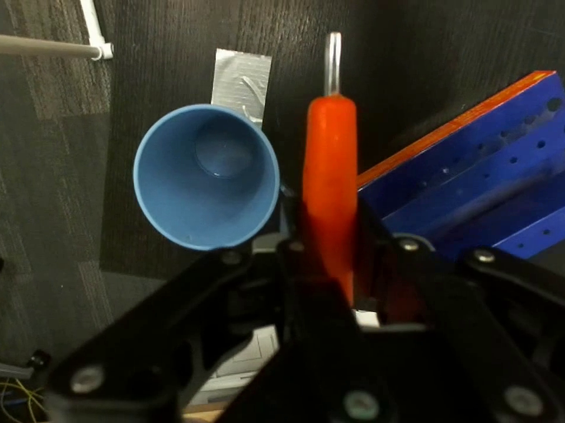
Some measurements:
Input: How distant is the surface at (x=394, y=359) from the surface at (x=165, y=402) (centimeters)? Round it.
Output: 5cm.
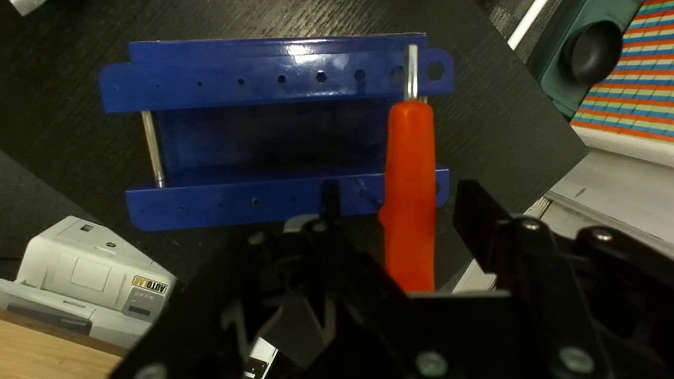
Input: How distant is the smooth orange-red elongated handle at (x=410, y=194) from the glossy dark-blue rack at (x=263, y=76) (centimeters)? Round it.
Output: 8cm.
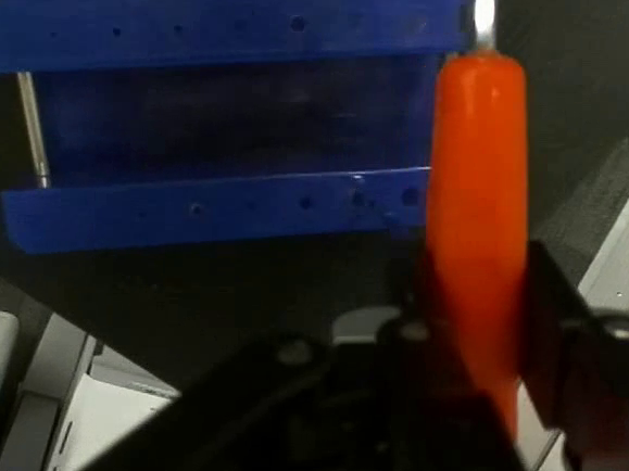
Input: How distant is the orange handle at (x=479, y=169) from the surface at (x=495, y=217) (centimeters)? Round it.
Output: 1cm.
